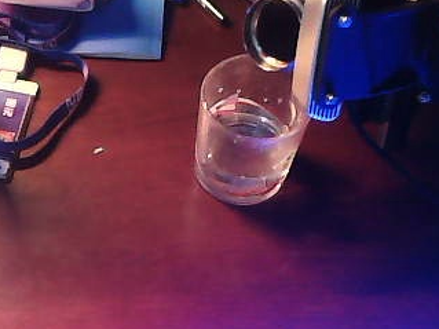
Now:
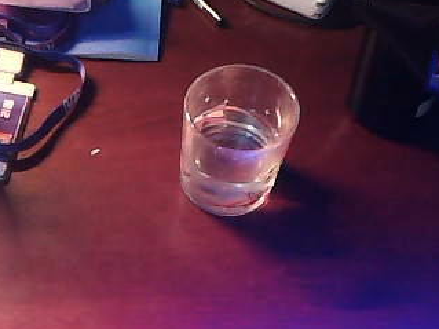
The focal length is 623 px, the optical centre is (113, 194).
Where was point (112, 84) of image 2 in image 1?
[114, 83]
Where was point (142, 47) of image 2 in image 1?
[144, 46]
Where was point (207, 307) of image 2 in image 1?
[209, 306]
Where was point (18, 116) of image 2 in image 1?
[21, 114]
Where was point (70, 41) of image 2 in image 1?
[73, 40]
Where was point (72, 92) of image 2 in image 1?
[75, 91]
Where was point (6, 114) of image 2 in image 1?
[9, 113]
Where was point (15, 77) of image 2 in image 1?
[18, 76]
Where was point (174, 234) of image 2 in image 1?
[176, 233]
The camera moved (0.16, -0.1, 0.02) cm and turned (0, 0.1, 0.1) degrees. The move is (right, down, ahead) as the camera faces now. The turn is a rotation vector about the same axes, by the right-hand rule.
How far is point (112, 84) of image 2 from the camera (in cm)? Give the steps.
In image 1: (114, 83)
Lens distortion: small
Corrected for the turn = (114, 83) rotated by (0, -0.1, -0.1) degrees = (113, 83)
Shift in x = 113 - 112 = 1 px, too small to triangulate
Estimated depth ≈ 56.6 cm
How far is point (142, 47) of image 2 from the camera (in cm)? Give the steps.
In image 1: (144, 46)
Lens distortion: small
Corrected for the turn = (144, 46) rotated by (0, -0.1, -0.1) degrees = (143, 46)
Shift in x = 143 - 142 = 1 px, too small to triangulate
Estimated depth ≈ 58.1 cm
